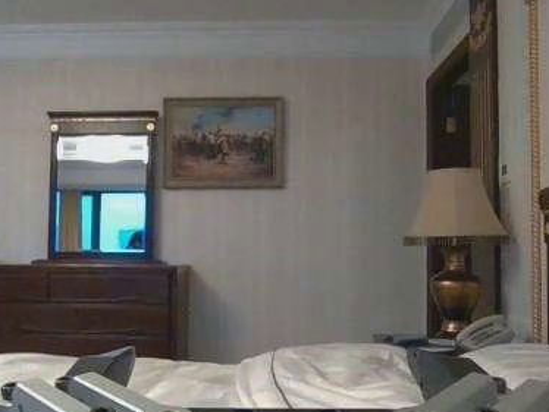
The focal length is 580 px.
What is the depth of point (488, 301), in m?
2.602
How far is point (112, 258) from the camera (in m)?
3.750
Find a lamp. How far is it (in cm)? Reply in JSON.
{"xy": [455, 214], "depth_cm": 230.0}
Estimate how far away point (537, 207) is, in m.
2.124
